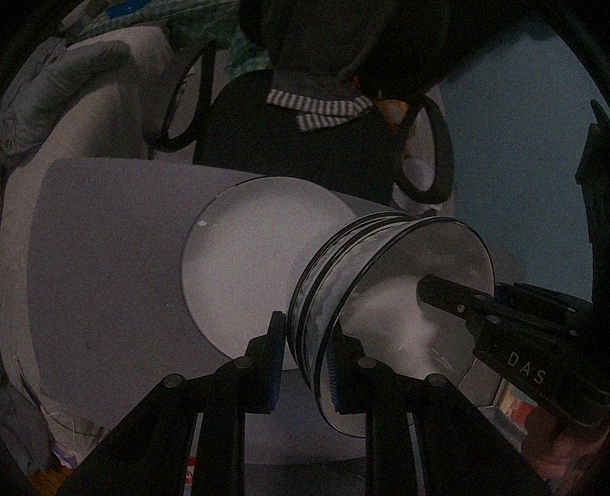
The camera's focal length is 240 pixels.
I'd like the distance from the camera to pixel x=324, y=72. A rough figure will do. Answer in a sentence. The distance between the lens and pixel x=324, y=72 is 43 centimetres.
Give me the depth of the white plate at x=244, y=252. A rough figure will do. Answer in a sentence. The depth of the white plate at x=244, y=252 is 22 centimetres.
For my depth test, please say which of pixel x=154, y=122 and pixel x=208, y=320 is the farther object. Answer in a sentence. Of pixel x=154, y=122 and pixel x=208, y=320, the more remote from the camera is pixel x=154, y=122.
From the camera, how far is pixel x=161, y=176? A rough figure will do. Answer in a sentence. The estimated depth of pixel x=161, y=176 from the camera is 21 centimetres.
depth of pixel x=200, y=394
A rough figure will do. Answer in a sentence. Pixel x=200, y=394 has a depth from the camera of 6 centimetres.
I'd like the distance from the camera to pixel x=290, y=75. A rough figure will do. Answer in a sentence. Pixel x=290, y=75 sits 44 centimetres from the camera.
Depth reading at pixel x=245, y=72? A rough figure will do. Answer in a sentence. Pixel x=245, y=72 has a depth from the camera of 87 centimetres.
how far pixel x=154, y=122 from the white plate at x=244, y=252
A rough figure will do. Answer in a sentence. distance from pixel x=154, y=122 to the white plate at x=244, y=252 is roughly 28 centimetres
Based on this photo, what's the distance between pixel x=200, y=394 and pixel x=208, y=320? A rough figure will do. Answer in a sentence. Between pixel x=200, y=394 and pixel x=208, y=320, the distance is 14 centimetres.
